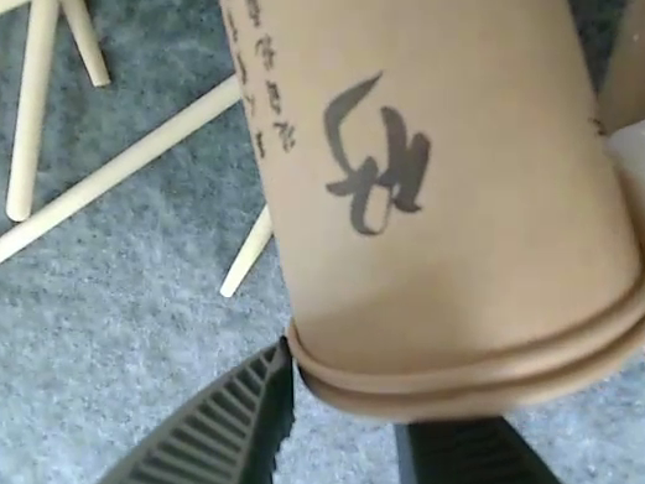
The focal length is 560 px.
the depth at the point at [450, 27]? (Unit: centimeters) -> The depth is 8.6 centimeters.
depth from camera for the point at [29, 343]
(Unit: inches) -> Around 6.9 inches.
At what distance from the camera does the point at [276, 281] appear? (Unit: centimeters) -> 16.2 centimeters, roughly.
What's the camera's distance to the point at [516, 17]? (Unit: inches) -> It's roughly 3.5 inches from the lens.
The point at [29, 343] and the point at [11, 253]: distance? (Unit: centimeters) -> Best guess: 3.2 centimeters.
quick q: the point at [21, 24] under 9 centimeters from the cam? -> No
